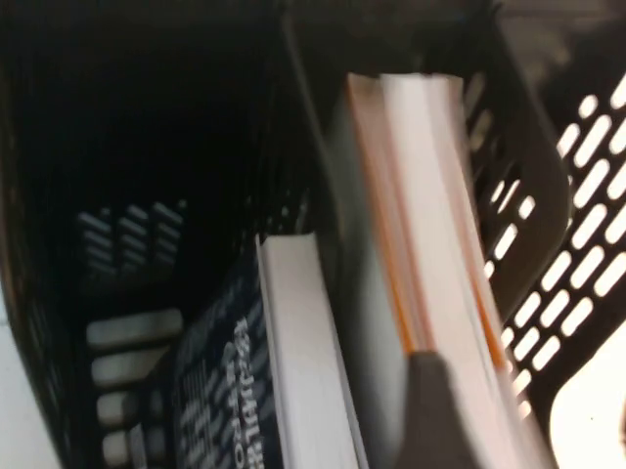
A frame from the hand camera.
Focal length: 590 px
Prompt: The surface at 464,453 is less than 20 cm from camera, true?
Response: yes

